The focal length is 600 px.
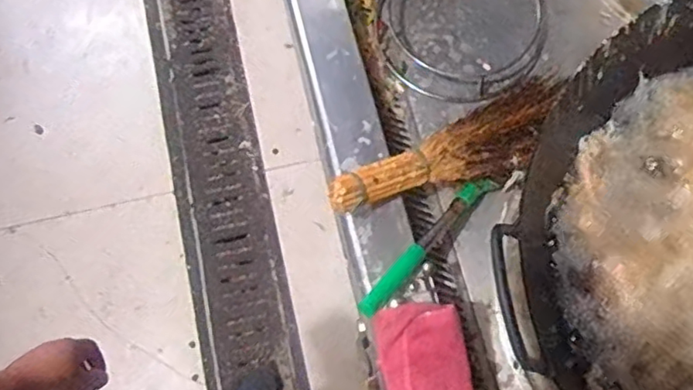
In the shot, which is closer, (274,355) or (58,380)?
(58,380)

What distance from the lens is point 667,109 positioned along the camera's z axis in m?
0.67

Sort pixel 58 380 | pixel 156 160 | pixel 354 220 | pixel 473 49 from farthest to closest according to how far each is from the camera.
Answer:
pixel 156 160 > pixel 473 49 > pixel 354 220 > pixel 58 380

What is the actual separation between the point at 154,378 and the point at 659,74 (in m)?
1.33

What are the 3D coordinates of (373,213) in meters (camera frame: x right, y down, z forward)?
(0.035, 0.025, 0.782)

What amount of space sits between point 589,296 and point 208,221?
1210 millimetres

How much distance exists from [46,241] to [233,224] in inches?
20.13

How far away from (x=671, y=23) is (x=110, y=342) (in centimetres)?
143.4

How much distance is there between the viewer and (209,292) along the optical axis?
160.0cm

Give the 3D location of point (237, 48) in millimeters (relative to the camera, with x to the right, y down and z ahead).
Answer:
(-330, -445, 1835)

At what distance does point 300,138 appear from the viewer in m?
1.71

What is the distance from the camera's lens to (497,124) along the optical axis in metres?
0.83

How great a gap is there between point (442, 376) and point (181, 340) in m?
1.06

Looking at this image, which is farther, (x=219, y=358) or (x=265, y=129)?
(x=265, y=129)

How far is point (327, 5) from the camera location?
0.88 metres

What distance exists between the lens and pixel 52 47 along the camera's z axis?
5.723ft

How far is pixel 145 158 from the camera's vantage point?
170.5 centimetres

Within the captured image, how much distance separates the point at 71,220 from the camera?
167.5cm

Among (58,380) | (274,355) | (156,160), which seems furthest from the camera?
(156,160)

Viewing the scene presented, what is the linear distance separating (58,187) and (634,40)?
1.56 metres

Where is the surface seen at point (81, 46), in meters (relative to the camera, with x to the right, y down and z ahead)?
(-0.770, -0.433, 1.756)

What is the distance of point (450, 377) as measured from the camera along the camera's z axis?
0.67 meters

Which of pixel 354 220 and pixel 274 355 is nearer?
pixel 354 220
